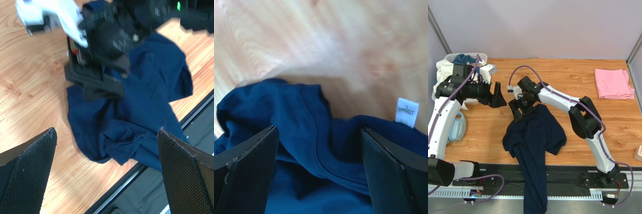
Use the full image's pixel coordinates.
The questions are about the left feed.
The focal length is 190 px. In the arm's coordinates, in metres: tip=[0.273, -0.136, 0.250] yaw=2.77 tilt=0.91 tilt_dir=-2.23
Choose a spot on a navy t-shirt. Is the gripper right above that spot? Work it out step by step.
Navy t-shirt: at (137, 111)
Spot straight below the gripper: (63, 115)
Gap right in the image ≈ 0.141 m
Gap up in the image ≈ 0.009 m
Image right, in the arm's axes = (cos(yaw), sin(yaw)) = (cos(2.77), sin(2.77)) = (-0.932, 0.363)
Image up, in the arm's axes = (-sin(yaw), cos(yaw)) = (-0.363, -0.932)
Move = gap right × image right + gap up × image up = 0.141 × (-0.932, 0.363) + 0.009 × (-0.363, -0.932) = (-0.135, 0.043) m
New position = tip + move = (0.273, -0.136) + (-0.135, 0.043) = (0.138, -0.093) m
Length of the move = √((-0.135)² + 0.043²) = 0.142 m
Lined up (within 0.02 m)? 0.142 ≥ 0.02, so no
